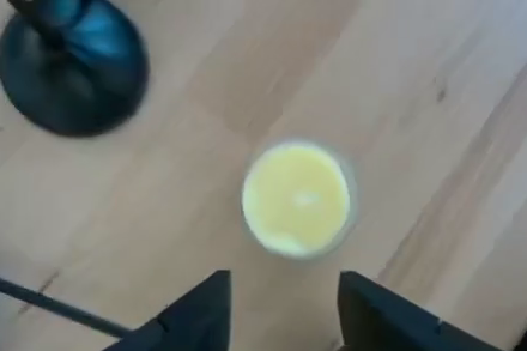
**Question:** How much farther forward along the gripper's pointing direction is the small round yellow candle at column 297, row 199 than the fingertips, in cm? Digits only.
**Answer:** 6.3

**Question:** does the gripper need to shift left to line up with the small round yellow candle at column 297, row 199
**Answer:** no

